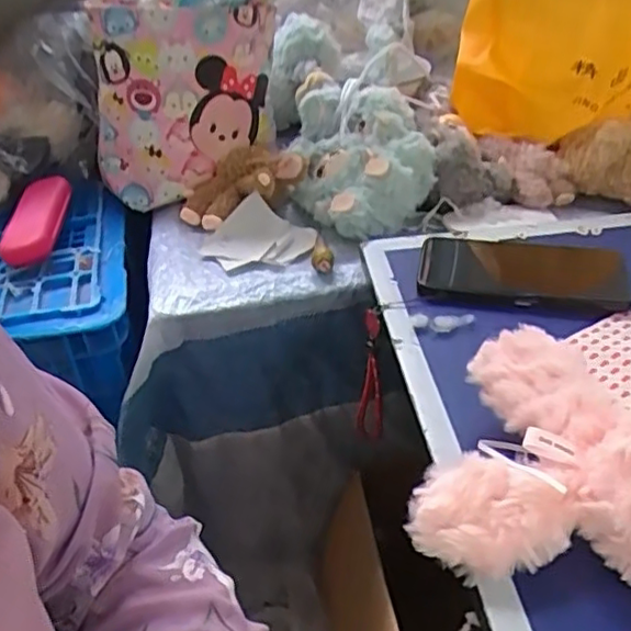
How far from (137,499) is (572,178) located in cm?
54.5

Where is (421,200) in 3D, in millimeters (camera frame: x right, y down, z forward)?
(105, -114, 672)

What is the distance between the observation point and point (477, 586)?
359 mm

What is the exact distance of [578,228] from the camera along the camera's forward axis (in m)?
0.625

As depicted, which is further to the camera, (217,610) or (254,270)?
(254,270)

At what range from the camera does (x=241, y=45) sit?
26.26 inches

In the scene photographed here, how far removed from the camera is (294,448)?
70.5 centimetres

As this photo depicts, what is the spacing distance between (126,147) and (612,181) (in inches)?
19.41

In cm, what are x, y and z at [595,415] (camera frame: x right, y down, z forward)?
(15.4, 5.5, 37.5)

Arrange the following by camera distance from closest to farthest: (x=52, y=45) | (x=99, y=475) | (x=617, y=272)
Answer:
(x=99, y=475)
(x=617, y=272)
(x=52, y=45)

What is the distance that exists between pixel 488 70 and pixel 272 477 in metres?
0.480

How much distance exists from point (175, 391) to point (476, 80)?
0.445m

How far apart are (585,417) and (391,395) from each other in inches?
12.97

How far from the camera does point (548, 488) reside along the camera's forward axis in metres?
0.352

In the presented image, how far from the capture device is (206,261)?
643 millimetres

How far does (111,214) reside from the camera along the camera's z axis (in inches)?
28.28

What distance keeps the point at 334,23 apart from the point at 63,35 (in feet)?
1.087

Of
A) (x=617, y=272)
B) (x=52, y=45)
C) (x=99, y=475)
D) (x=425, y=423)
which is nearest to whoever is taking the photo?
(x=99, y=475)

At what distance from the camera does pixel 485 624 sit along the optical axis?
0.349 m

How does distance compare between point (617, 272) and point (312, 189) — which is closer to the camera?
point (617, 272)

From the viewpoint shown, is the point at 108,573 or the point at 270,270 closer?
the point at 108,573

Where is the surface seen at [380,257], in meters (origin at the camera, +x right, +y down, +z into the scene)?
(0.056, -0.051, 0.591)

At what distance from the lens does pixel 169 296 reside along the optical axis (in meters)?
0.609
